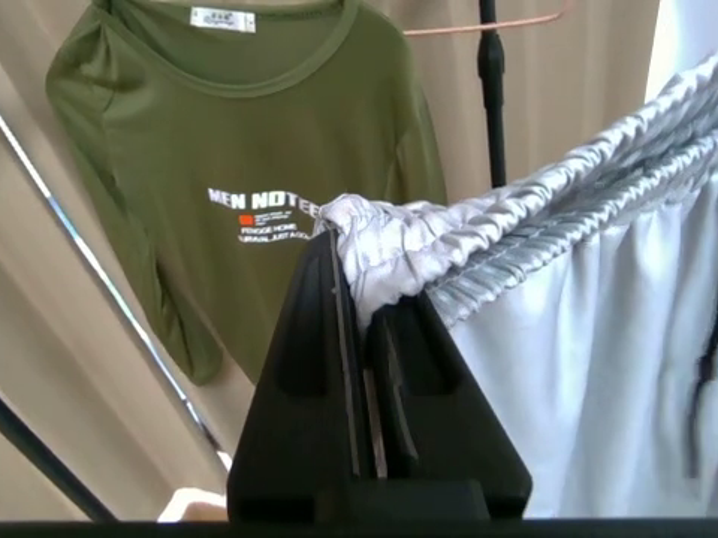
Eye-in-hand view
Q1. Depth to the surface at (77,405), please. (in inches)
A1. I'd say 29.7 in.

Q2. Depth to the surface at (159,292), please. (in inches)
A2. I'd say 24.6 in.

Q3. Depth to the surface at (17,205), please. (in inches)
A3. I'd say 22.8 in.

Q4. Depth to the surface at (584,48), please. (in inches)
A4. I'd say 40.6 in.

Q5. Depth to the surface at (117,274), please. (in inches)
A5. I'd say 26.9 in.

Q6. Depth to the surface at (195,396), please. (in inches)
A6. I'd say 33.8 in.

